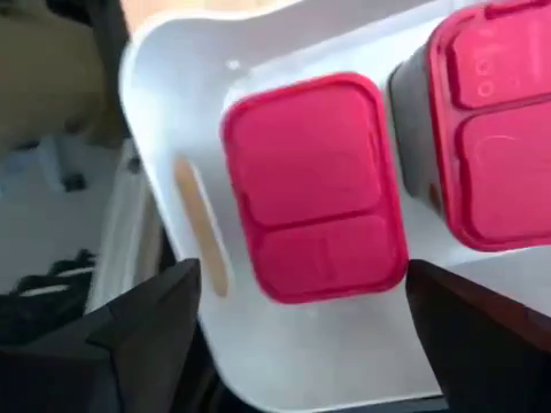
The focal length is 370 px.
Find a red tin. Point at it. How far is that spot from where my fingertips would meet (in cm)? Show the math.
Where the fingertips would meet: pixel (305, 271), depth ~ 10.9 cm
Red tin: pixel (313, 182), depth ~ 10.8 cm
Ahead = object depth - fingertip depth = 10.8 - 10.9 = -0.1 cm
Right of the fingertips ~ 0.2 cm
Down from the fingertips ~ -2.6 cm
Distance = sqrt(ahead**2 + right**2 + down**2) = sqrt((-0.1)**2 + 0.2**2 + (-2.6)**2) = 2.6 cm
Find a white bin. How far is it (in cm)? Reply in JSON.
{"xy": [163, 103], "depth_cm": 13.0}
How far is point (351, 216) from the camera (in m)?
0.108
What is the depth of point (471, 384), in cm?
7.7
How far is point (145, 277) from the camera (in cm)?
17.2
